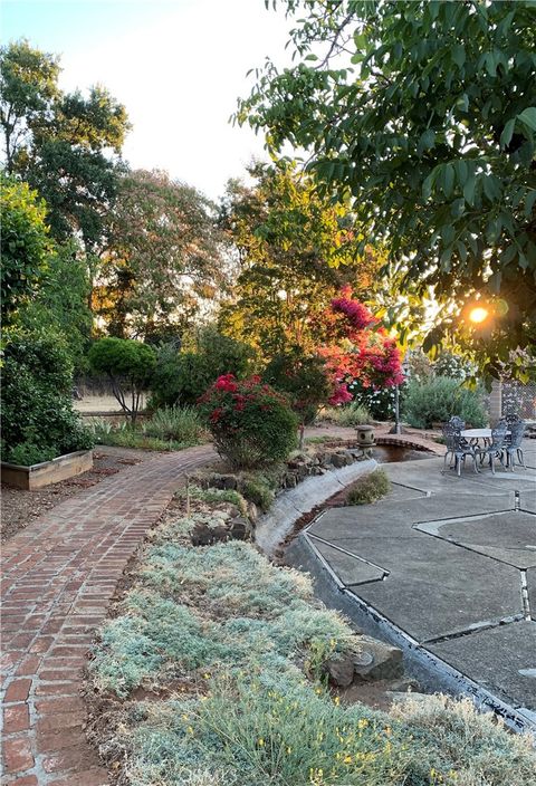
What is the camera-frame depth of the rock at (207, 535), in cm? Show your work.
Edge pixels: (190, 534), (229, 534)
Actual span across the view ≈ 33.6 cm
Apparent span = 229 - 190 = 39 px
Focal length ≈ 540 px
Distance = focal length × actual span / apparent span = 540 × 33.6 / 39 = 465.2 cm
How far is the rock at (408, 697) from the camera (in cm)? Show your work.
Edge pixels: (386, 693), (430, 695)
Actual span across the view ≈ 21.7 cm
Apparent span = √((430 - 386)² + (695 - 693)²) = 44 px
Distance = focal length × actual span / apparent span = 540 × 21.7 / 44 = 266.3 cm
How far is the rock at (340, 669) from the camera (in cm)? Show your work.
Edge pixels: (340, 655), (339, 688)
Actual span across the view ≈ 17.2 cm
Apparent span = √((340 - 339)² + (688 - 655)²) = 33 px
Distance = focal length × actual span / apparent span = 540 × 17.2 / 33 = 281.5 cm
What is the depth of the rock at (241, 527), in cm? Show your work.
Edge pixels: (240, 517), (240, 540)
Actual span across the view ≈ 20.8 cm
Apparent span = 540 - 517 = 23 px
Distance = focal length × actual span / apparent span = 540 × 20.8 / 23 = 488.3 cm
